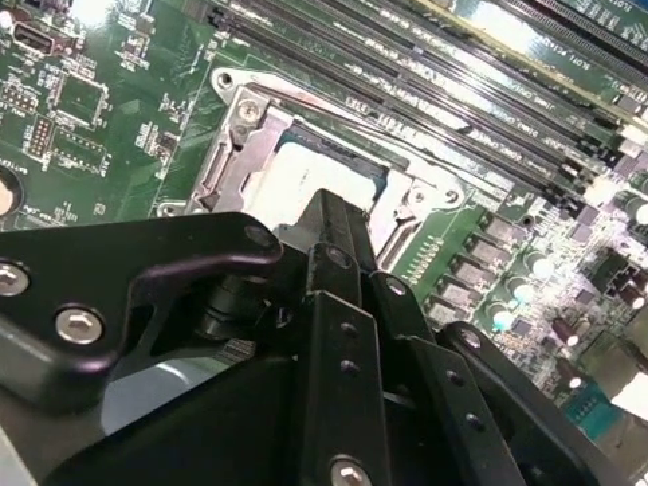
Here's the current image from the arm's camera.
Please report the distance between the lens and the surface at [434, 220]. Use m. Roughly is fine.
That's 0.21 m.
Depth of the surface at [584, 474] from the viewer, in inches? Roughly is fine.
Looks like 4 in.
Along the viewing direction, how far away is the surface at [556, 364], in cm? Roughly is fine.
About 24 cm.
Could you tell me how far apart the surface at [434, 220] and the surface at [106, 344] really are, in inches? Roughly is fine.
Roughly 6 in in a straight line.
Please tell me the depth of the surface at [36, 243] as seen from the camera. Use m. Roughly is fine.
Depth: 0.08 m.
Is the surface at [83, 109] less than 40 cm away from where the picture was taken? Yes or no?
yes
